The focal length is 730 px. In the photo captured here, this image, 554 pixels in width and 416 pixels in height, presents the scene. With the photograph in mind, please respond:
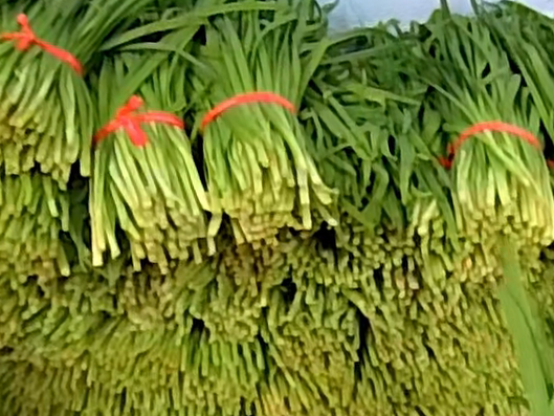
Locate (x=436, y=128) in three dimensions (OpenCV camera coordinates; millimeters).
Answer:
(173, -86, 790)

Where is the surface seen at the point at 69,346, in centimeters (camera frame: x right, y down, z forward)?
(-20.6, 13.7, 73.8)

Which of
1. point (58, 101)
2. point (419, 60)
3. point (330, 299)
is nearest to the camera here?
point (58, 101)

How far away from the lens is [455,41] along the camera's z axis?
0.88m

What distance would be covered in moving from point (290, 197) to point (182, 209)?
88 mm

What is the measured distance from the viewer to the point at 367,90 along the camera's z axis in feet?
2.48

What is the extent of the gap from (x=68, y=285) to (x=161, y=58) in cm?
23.3

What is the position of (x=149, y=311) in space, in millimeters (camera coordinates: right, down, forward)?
(-127, 103, 737)

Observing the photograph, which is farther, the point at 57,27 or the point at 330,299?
the point at 330,299

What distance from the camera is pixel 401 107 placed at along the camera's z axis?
2.566 feet

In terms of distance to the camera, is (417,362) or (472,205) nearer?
(472,205)

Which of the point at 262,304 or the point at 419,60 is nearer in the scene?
the point at 262,304

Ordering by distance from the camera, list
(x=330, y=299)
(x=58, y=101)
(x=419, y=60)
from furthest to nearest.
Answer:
(x=419, y=60) > (x=330, y=299) > (x=58, y=101)

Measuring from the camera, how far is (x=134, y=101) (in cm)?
64.6

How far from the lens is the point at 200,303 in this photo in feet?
2.49

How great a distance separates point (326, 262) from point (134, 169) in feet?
0.81

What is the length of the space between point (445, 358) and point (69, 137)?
469 millimetres

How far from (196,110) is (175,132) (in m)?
0.04

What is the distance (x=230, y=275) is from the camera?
769mm

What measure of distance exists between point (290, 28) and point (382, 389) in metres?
0.40

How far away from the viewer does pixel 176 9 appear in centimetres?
75.9

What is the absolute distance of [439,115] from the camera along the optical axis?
2.622 ft

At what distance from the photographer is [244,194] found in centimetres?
59.5
